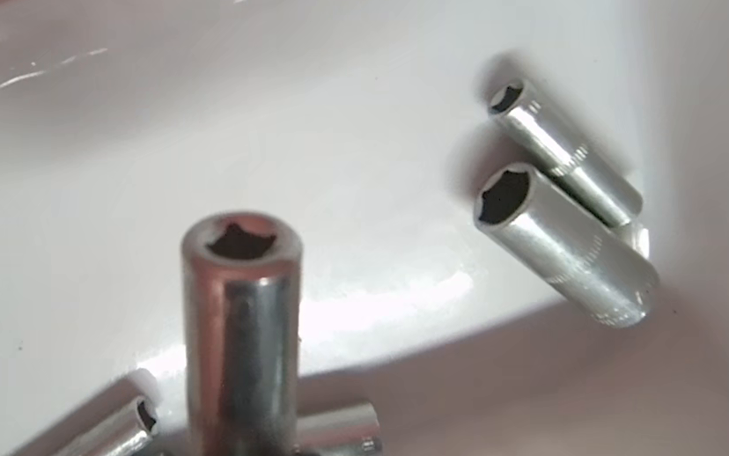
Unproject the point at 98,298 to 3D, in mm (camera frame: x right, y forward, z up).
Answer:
(-72, 152, -18)

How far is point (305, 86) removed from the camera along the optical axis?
0.146 meters

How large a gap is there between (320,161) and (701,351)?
110 mm

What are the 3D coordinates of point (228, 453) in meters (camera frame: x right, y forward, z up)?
(-0.018, 0.077, -0.026)

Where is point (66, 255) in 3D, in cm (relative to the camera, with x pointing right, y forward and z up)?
(-7.8, 14.5, -0.7)

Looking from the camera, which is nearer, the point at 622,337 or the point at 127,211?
the point at 127,211

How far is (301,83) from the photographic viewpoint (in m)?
0.145

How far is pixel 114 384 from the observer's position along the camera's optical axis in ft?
0.531

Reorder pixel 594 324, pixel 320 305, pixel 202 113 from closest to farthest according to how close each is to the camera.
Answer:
pixel 202 113 → pixel 320 305 → pixel 594 324

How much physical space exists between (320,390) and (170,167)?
7.5cm

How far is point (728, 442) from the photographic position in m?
0.171

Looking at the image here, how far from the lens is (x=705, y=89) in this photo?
0.500ft

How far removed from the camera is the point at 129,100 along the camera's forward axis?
13.5 centimetres

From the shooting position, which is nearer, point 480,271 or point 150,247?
point 150,247

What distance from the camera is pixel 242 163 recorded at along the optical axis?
0.148 meters

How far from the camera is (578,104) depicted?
0.164 m

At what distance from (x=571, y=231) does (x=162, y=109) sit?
104 millimetres

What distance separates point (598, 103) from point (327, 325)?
89 mm

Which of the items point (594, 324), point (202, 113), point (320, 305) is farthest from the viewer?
point (594, 324)

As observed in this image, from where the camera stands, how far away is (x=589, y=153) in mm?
164

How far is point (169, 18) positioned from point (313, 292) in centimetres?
7.8

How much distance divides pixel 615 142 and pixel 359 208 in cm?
7.0

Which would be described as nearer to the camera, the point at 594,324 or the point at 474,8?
the point at 474,8
